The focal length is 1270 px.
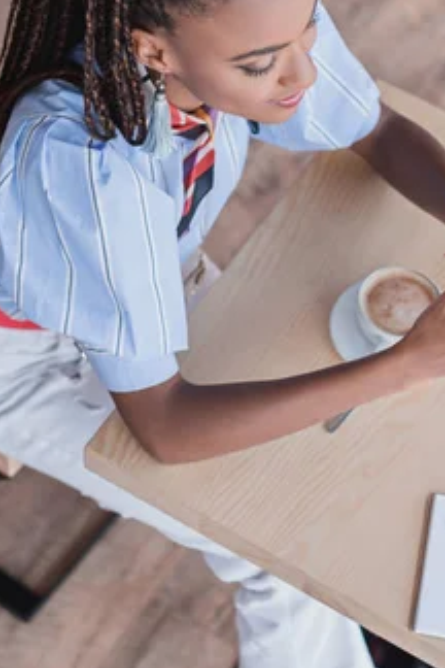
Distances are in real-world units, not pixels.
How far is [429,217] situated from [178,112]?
31cm

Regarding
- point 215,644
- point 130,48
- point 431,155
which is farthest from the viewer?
point 215,644

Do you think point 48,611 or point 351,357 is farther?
point 48,611

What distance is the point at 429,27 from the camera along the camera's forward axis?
2555 mm

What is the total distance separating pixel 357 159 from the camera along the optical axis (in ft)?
4.71

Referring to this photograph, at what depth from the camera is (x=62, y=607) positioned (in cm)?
196

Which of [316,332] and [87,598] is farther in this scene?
[87,598]

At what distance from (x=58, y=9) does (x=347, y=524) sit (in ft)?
1.79

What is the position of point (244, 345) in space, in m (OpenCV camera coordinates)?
(0.02, 0.01, 1.31)

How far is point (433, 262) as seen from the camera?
1.37 metres

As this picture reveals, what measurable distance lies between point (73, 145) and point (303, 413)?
1.08 ft

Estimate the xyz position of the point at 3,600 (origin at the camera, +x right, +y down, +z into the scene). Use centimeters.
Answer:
(-33, 40, 195)

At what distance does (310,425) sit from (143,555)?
33.3 inches

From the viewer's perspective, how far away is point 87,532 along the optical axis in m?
2.01

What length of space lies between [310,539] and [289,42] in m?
0.46

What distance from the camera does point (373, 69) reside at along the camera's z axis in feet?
8.16

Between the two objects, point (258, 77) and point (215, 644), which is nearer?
point (258, 77)

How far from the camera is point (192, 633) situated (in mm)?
1934

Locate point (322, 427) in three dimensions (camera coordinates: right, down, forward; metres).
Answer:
(0.10, 0.09, 1.26)

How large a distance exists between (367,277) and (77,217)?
0.33m

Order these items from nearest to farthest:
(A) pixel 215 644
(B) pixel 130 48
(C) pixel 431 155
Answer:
(B) pixel 130 48
(C) pixel 431 155
(A) pixel 215 644

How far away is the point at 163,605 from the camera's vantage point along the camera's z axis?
1.96 metres

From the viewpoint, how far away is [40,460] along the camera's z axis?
1548mm
